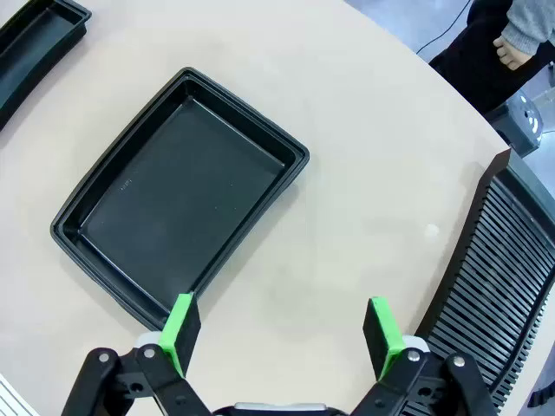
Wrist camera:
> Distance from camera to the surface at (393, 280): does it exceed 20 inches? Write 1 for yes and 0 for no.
0
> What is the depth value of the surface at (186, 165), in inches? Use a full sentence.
The z-distance from the camera to the surface at (186, 165) is 10.4 inches.
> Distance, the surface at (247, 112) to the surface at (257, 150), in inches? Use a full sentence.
Going straight from the surface at (247, 112) to the surface at (257, 150) covers 1.5 inches.
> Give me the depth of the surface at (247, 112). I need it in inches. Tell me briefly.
The scene depth at the surface at (247, 112) is 9.9 inches.
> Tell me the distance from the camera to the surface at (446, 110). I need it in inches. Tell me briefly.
The scene depth at the surface at (446, 110) is 12.7 inches.
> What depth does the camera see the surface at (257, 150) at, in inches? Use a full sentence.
The estimated depth of the surface at (257, 150) from the camera is 10.8 inches.
